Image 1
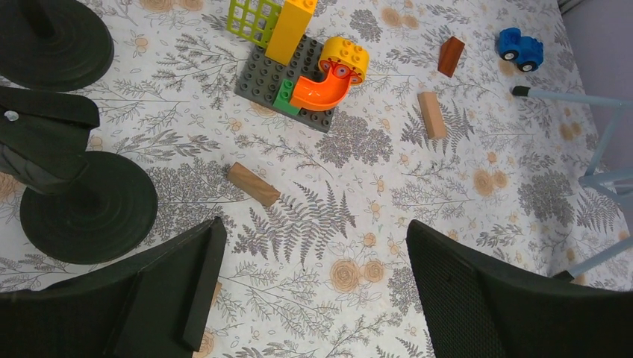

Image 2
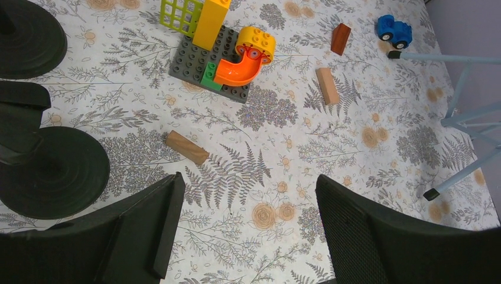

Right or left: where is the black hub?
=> Left
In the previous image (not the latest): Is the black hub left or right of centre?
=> Left
